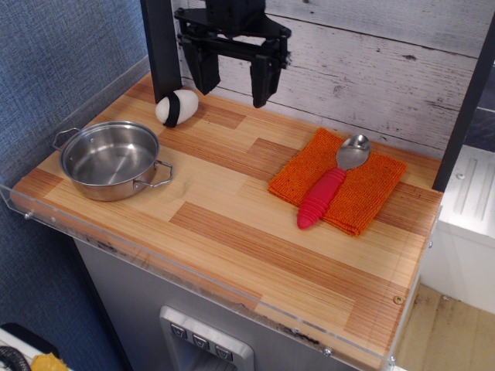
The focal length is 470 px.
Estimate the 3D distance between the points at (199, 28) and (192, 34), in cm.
0.7
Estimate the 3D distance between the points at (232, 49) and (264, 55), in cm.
3.4
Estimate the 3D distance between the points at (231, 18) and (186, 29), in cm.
5.3
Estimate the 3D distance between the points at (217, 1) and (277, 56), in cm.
5.9
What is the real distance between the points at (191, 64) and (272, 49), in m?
0.078
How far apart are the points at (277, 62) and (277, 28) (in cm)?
2.5
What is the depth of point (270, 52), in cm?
35.7
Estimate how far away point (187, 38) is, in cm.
38.3
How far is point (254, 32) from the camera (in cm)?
35.2
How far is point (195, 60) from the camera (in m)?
0.391
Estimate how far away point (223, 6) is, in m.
0.346
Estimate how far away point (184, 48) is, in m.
0.388
